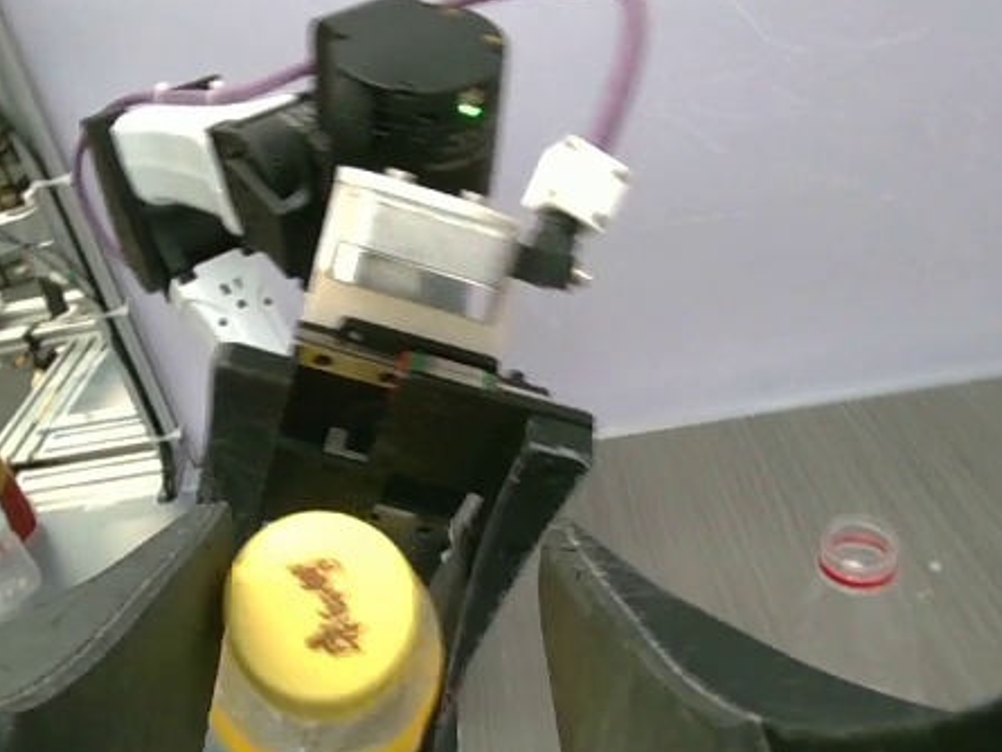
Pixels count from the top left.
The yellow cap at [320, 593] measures three centimetres across.
